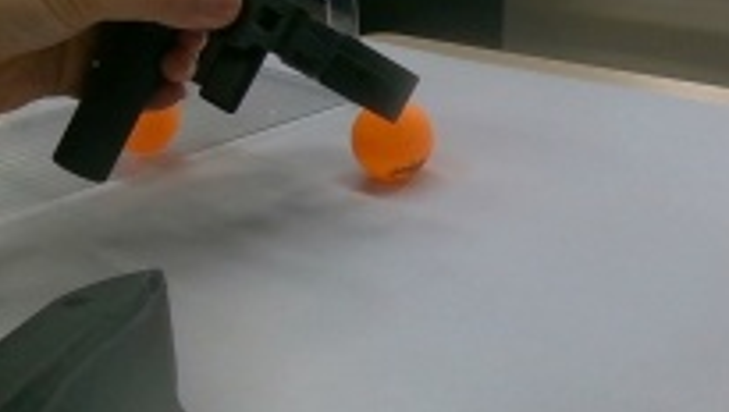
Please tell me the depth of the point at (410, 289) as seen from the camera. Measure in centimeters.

28.4

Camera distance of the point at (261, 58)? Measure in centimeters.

33.0

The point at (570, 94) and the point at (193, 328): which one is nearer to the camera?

point at (193, 328)

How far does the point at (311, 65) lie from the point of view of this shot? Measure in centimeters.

31.5

